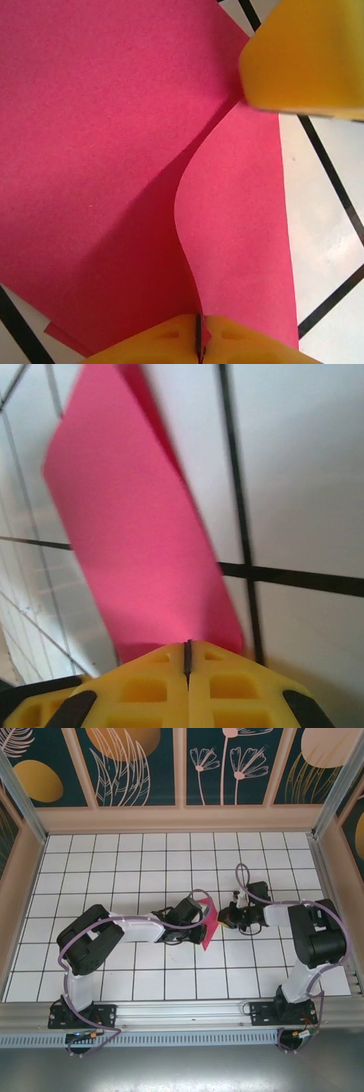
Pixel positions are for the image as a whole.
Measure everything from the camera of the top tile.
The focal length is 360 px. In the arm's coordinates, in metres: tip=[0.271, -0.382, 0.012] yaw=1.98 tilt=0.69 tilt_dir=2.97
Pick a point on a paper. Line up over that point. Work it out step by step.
Paper: pixel (72, 148)
Where the gripper would land: (195, 331)
Gap right in the image: about -0.034 m
Gap up in the image: about 0.047 m
Image right, in the arm's axes = (cos(yaw), sin(yaw)) = (cos(1.98), sin(1.98)) = (-0.398, 0.917)
Image up, in the arm's axes = (-sin(yaw), cos(yaw)) = (-0.917, -0.398)
Move = gap right * image right + gap up * image up = -0.034 * (-0.398, 0.917) + 0.047 * (-0.917, -0.398) = (-0.030, -0.050) m
New position = tip + move = (0.271, -0.382) + (-0.030, -0.050) = (0.241, -0.432) m
Distance to move = sqrt((-0.030)^2 + (-0.050)^2) = 0.058 m
Lined up before moving (within 0.02 m)? 0.058 >= 0.02, so no
